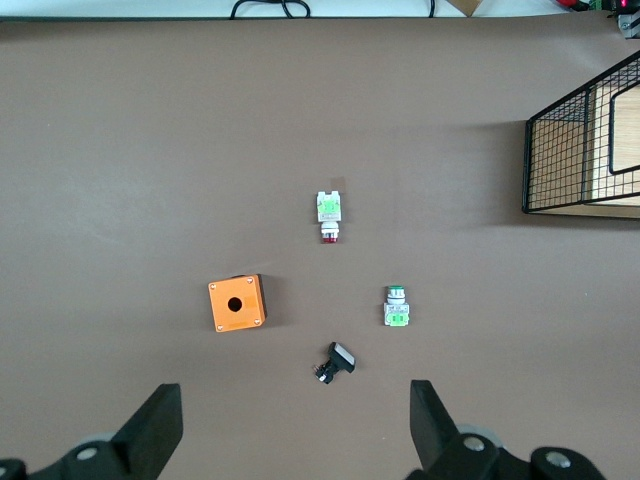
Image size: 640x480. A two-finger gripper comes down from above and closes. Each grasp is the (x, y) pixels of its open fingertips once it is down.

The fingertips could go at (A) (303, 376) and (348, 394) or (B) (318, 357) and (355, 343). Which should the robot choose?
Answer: B

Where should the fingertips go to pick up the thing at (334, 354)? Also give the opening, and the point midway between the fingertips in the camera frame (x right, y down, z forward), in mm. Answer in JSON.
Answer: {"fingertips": [[318, 348], [361, 370]], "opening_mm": 81, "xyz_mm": [28, 192, 643]}

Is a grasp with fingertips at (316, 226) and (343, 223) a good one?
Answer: Yes

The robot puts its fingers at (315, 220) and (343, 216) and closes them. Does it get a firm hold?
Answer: Yes

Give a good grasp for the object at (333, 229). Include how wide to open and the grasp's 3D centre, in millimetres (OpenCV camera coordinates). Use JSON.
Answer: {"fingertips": [[312, 218], [346, 216]], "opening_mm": 55, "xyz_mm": [11, -44, 643]}

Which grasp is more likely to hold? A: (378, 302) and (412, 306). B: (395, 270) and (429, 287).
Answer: A

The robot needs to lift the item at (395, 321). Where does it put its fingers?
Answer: [[378, 303], [412, 304]]

